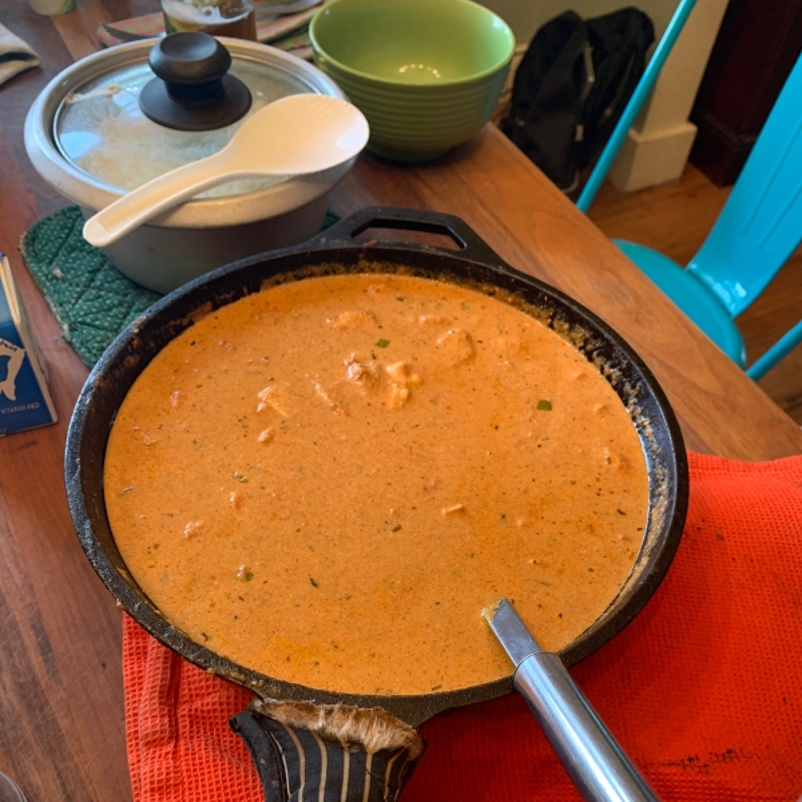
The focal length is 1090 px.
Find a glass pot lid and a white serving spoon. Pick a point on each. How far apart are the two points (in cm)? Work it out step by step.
Glass pot lid: at (150, 143), depth ≈ 66.2 cm
White serving spoon: at (246, 157), depth ≈ 64.0 cm
Offset in the image plane ≈ 6.3 cm
Depth offset = 66.2 - 64.0 = 2.2 cm
Total distance = sqrt(offset in the image plane^2 + depth offset^2) = sqrt(6.3^2 + 2.2^2) = 6.7 cm
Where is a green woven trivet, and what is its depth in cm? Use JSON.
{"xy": [84, 284], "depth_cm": 69.7}
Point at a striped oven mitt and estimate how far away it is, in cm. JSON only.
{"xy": [328, 751], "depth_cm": 46.1}
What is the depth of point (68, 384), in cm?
65.2
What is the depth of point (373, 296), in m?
0.653
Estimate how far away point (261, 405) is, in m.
0.601
